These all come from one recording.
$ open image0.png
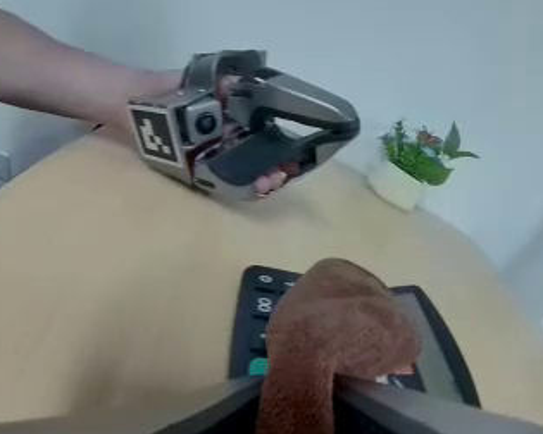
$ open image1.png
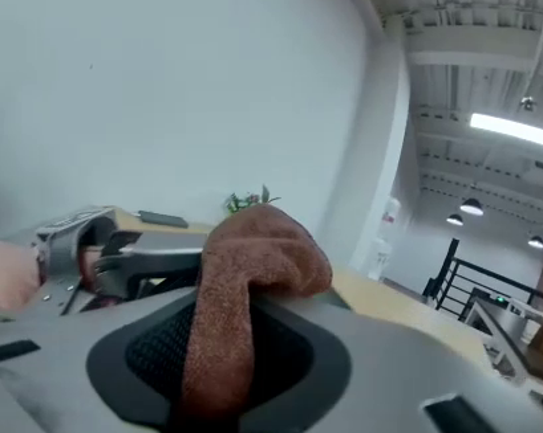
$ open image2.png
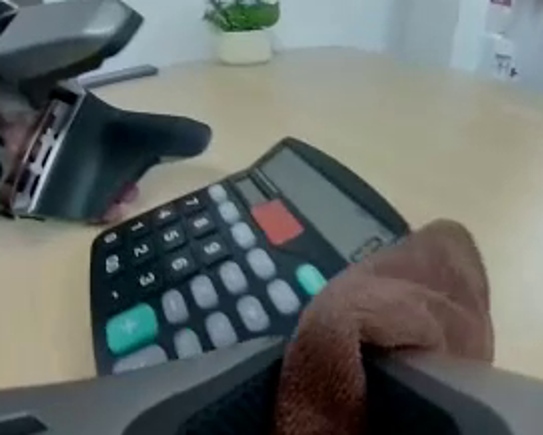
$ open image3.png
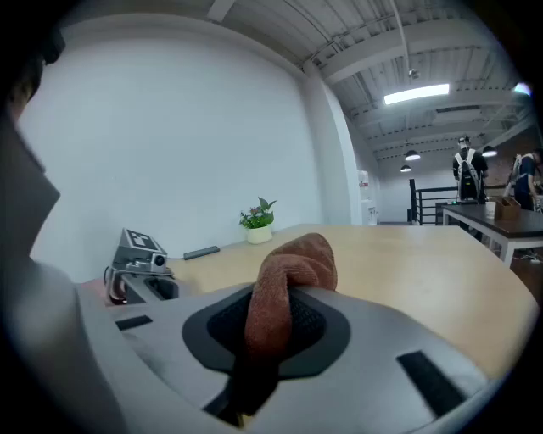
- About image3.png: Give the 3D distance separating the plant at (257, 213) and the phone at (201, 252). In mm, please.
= 316
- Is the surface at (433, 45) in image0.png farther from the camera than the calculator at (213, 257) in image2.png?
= Yes
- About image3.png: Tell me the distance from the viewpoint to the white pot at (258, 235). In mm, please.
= 616
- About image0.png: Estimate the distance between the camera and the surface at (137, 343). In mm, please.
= 115
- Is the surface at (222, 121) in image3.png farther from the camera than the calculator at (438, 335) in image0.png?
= Yes
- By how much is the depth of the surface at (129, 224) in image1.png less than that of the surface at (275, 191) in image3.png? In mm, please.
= 423
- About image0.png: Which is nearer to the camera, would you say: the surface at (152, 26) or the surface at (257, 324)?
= surface at (257, 324)
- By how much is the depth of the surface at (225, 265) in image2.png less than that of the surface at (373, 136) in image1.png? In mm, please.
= 1272
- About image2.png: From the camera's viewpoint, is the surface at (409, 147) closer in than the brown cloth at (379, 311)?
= No
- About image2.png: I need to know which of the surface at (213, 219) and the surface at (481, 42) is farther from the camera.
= surface at (481, 42)
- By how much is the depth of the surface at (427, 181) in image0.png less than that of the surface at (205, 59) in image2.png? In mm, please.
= 203
